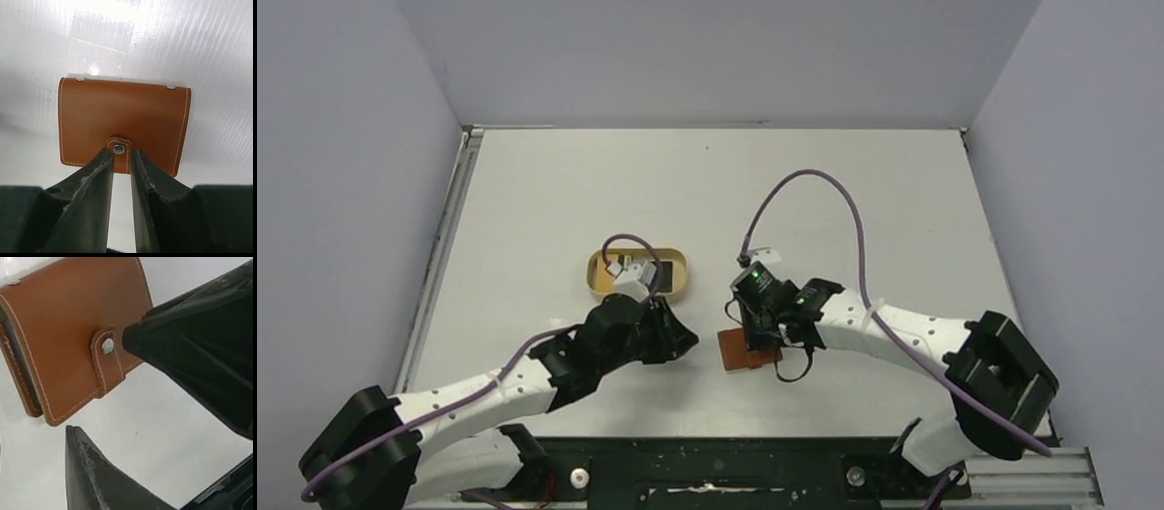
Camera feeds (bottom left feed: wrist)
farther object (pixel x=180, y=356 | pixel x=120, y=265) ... pixel x=120, y=265
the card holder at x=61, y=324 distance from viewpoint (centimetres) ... 24.0
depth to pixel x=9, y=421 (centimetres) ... 23.7
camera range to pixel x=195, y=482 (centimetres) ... 37.1
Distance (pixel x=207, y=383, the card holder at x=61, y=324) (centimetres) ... 8.0
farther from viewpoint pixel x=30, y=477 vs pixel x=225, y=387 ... pixel x=30, y=477
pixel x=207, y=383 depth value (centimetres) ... 21.6
